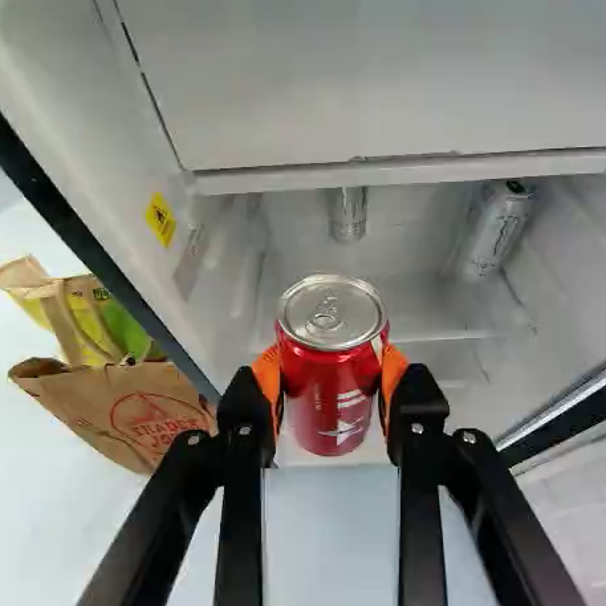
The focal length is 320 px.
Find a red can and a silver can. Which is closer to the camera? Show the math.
Red can: pixel (322, 397), depth ≈ 16.1 cm
Silver can: pixel (499, 214), depth ≈ 39.2 cm
Comparison: 16.1 < 39.2
Closer: red can
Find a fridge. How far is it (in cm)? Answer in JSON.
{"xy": [207, 101], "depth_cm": 20.0}
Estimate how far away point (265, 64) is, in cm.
18.5
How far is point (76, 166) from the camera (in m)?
0.15
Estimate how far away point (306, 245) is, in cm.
64.0
